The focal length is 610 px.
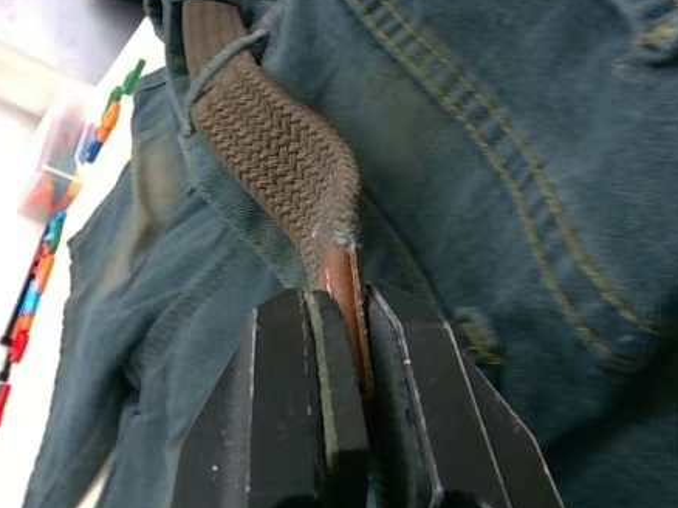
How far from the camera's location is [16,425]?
48.7 centimetres

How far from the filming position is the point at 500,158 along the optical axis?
0.132 m

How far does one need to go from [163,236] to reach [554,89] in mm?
211

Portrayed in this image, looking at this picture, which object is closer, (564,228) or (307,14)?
(564,228)

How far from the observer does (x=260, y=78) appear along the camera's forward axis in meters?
0.166

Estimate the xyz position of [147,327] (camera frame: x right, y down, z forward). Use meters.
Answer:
(-0.086, 0.033, 0.268)

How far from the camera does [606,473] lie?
0.330 ft

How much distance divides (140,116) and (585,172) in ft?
1.249

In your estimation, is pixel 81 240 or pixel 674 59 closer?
pixel 674 59

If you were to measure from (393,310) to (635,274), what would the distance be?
0.137ft

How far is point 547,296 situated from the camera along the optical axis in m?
0.106

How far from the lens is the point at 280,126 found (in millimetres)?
148

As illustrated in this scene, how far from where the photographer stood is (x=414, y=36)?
0.528ft

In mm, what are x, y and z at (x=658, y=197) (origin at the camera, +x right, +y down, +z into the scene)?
(50, -9, 97)

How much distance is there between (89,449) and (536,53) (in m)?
0.283

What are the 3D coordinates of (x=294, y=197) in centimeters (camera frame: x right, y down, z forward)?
(-1.0, -1.2, 13.3)

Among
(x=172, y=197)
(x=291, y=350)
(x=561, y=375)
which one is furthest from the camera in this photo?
(x=172, y=197)

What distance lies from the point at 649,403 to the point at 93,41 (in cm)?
91.1

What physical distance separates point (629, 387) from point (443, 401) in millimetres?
48

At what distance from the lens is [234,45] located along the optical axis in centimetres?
18.5

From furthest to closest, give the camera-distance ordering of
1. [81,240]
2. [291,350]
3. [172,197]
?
1. [81,240]
2. [172,197]
3. [291,350]

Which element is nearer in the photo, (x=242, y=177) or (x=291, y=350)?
(x=291, y=350)

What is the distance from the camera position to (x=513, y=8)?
5.89 inches
